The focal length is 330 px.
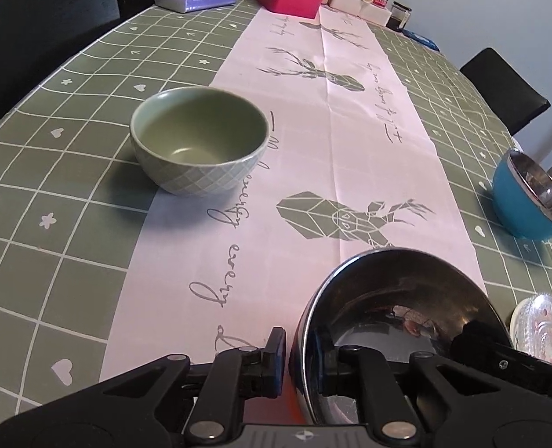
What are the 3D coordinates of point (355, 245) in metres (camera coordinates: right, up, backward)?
(0.063, -0.016, -0.253)

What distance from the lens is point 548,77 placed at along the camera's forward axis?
0.920 metres

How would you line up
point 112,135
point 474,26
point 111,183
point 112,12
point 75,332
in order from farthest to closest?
point 474,26 > point 112,12 > point 112,135 > point 111,183 > point 75,332

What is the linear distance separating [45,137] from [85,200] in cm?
10.3

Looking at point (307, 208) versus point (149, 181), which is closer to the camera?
point (149, 181)

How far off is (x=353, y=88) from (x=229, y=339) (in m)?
0.400

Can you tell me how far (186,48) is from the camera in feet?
1.336

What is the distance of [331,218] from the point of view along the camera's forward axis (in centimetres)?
26.4

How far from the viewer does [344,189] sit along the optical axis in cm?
29.1

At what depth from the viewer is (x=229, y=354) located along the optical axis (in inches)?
3.84

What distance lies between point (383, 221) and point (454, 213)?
0.361ft

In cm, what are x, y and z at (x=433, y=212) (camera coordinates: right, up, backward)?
(16.0, 1.5, -31.0)

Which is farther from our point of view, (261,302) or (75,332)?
(261,302)

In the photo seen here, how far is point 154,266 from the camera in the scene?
0.199m

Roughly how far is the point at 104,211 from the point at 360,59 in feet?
1.741

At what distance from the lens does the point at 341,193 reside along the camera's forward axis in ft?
0.941

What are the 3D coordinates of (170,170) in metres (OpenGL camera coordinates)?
(-0.064, 0.033, -0.191)

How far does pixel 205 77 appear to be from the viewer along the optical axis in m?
0.363

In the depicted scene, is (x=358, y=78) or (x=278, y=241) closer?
(x=278, y=241)

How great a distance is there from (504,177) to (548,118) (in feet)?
4.265

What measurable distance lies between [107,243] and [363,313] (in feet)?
0.559

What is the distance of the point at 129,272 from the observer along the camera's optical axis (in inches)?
7.56

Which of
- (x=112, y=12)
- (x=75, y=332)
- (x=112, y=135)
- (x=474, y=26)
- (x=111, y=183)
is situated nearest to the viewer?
(x=75, y=332)
